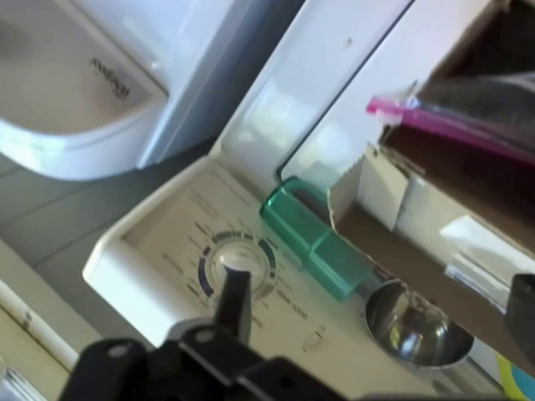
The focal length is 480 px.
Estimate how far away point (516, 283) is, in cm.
15.3
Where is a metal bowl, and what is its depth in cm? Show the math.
Pixel: (415, 332)
Endpoints: (368, 299), (459, 360)
Apparent span = sqrt((459 - 368)^2 + (360 - 299)^2) = 110 px
Real span: about 11.6 cm
Distance from the camera = focal length * real span / apparent span = 480 * 11.6 / 110 = 50.6 cm
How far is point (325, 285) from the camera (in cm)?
53.3
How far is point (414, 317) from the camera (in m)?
0.556
